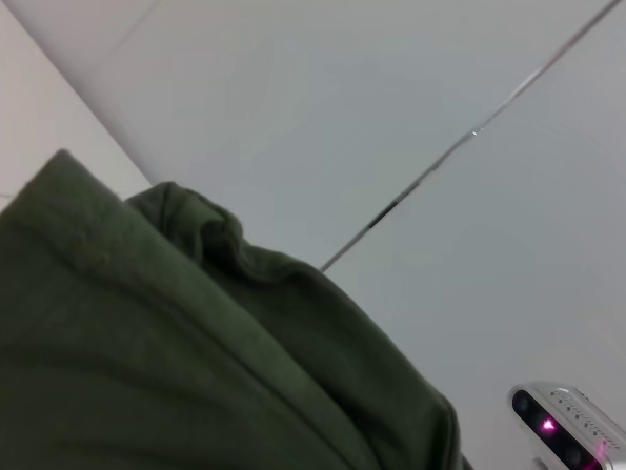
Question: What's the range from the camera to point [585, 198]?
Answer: 0.646 metres

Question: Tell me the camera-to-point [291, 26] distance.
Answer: 0.719 metres

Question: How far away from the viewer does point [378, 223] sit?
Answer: 0.701 metres

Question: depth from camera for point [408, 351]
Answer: 0.699 metres

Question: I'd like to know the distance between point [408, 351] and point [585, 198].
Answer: 0.239 metres

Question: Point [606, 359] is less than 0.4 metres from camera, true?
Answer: no

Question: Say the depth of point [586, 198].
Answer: 0.646 metres

